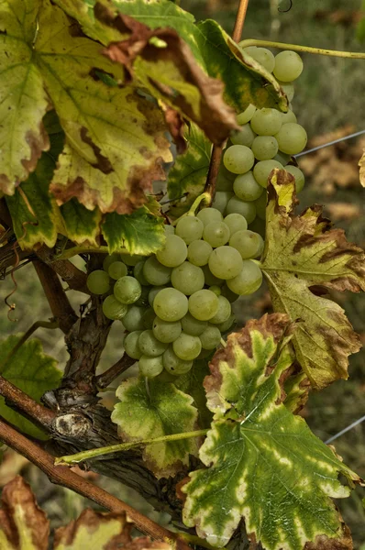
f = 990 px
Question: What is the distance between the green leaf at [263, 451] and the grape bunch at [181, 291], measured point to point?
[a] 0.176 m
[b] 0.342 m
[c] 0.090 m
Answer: c

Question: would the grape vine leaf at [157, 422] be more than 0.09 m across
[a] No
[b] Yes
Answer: a

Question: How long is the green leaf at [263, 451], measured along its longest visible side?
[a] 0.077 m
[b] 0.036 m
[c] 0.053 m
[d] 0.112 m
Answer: d

